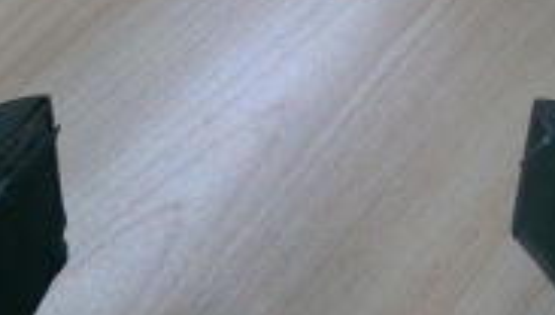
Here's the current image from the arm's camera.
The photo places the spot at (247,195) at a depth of 17.2 cm.
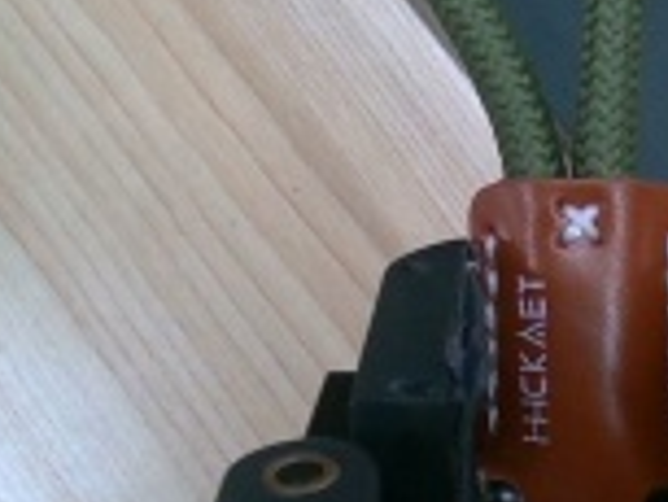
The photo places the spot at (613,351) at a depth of 9.2 cm.
